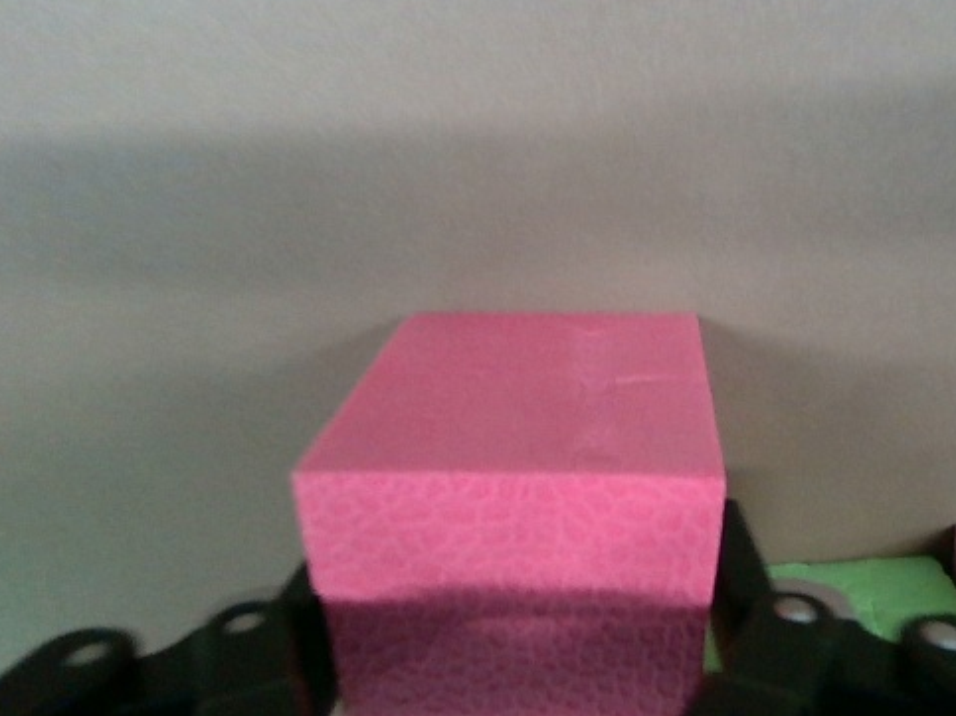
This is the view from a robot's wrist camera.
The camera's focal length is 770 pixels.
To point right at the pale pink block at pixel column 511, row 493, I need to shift 1 millimetre to the left and 34 millimetres up.
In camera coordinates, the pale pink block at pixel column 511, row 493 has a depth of 102 millimetres.
